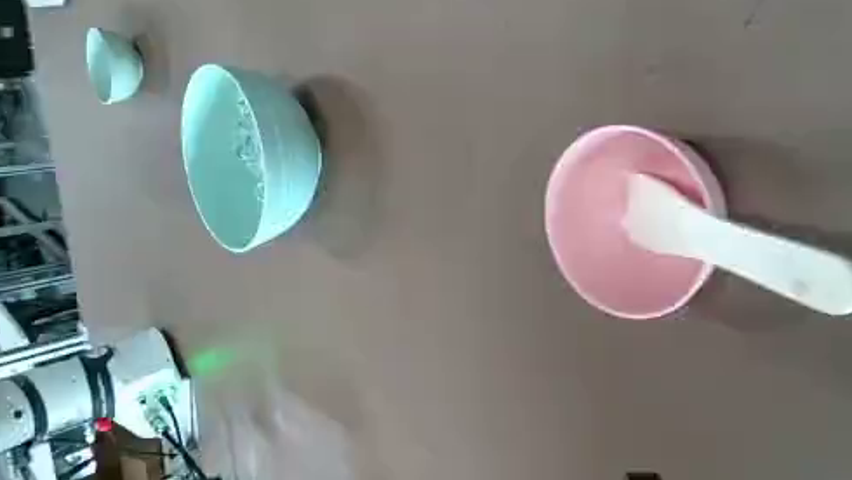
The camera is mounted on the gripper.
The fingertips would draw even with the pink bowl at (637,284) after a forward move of 28 centimeters.
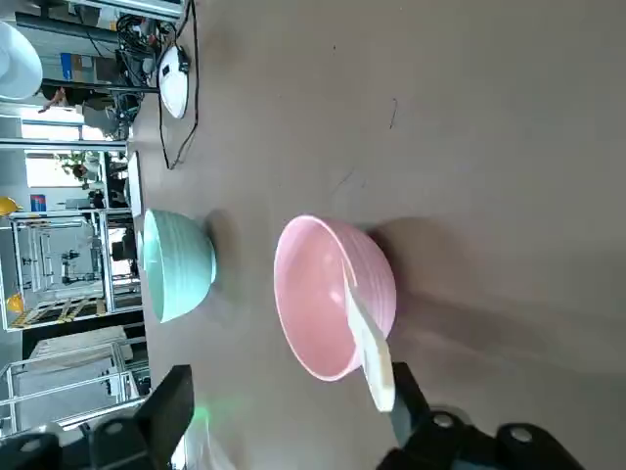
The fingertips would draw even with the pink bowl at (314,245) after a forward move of 16 centimeters.
